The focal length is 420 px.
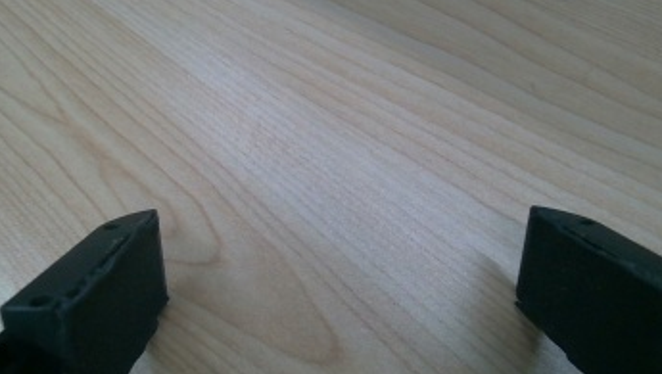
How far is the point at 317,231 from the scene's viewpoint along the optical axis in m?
0.105

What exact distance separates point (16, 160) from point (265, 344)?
0.087 meters

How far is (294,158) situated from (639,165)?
96 millimetres

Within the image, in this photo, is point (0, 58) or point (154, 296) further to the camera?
point (0, 58)

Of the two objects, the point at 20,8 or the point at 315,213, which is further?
the point at 20,8

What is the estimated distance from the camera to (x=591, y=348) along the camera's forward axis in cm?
7.1

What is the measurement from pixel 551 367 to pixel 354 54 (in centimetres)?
10.3

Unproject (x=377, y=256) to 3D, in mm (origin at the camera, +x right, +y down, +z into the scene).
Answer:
(11, 17, 103)

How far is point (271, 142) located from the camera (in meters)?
0.118

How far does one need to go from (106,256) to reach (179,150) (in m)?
0.056

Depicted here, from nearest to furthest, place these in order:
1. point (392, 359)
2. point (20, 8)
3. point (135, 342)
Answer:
point (135, 342) → point (392, 359) → point (20, 8)

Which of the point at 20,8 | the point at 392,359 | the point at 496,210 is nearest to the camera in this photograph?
the point at 392,359

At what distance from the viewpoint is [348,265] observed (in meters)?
0.101

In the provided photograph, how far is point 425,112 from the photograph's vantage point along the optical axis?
0.127 meters

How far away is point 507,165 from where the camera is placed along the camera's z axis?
11.9 centimetres

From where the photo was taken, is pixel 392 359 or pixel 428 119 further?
pixel 428 119

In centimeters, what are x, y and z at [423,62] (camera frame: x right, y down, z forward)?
(3.0, -4.0, 13.8)

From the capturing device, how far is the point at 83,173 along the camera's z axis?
11.0 centimetres

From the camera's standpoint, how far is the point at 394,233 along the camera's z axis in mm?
106

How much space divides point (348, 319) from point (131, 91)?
93mm

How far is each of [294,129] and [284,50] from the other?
0.107 feet

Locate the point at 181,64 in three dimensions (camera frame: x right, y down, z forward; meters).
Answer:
(-0.048, -0.039, 0.132)

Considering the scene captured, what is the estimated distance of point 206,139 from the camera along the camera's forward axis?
118mm
